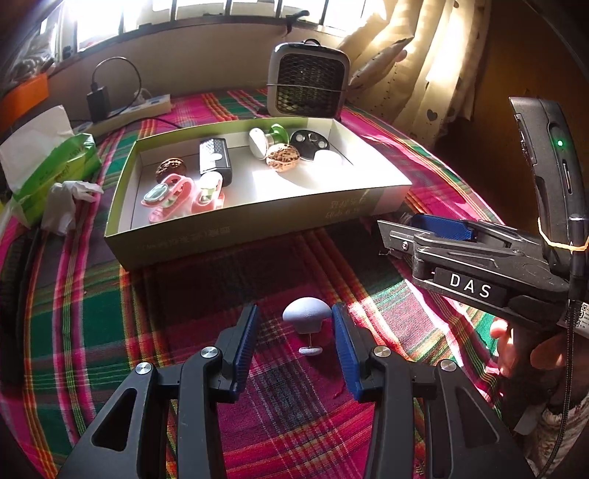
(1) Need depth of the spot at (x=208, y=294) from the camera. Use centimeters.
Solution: around 13.0 cm
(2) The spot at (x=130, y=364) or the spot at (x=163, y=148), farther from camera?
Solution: the spot at (x=163, y=148)
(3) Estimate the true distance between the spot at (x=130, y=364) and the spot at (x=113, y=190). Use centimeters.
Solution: around 17.8 cm
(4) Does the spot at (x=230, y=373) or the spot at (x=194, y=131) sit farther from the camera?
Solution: the spot at (x=194, y=131)
